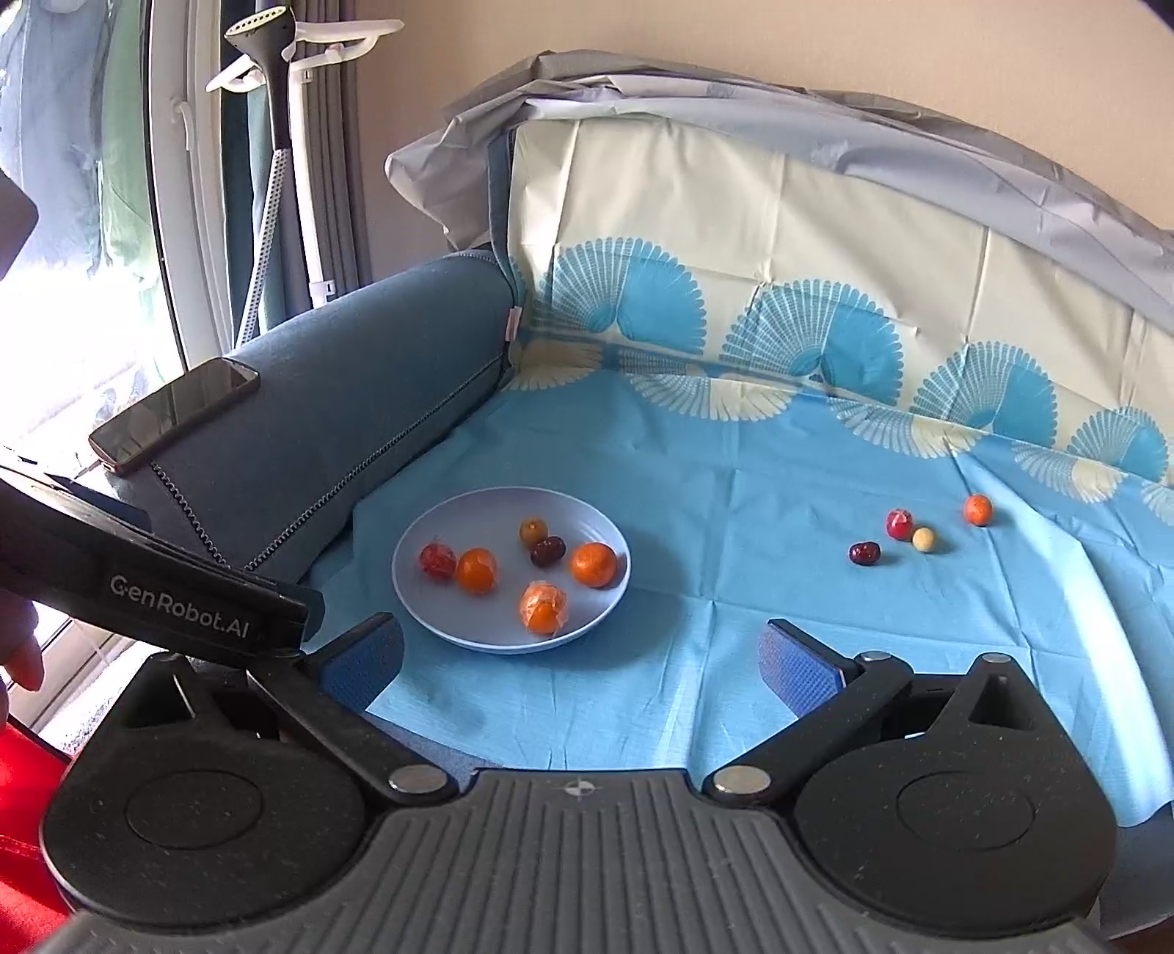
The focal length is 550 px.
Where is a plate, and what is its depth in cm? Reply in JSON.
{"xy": [478, 518], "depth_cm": 50.7}
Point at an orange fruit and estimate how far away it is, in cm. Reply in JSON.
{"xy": [593, 564], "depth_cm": 44.3}
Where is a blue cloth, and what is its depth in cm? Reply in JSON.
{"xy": [739, 521], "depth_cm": 53.7}
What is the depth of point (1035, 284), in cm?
55.9
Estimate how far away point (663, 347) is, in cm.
77.9
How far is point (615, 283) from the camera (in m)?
0.763
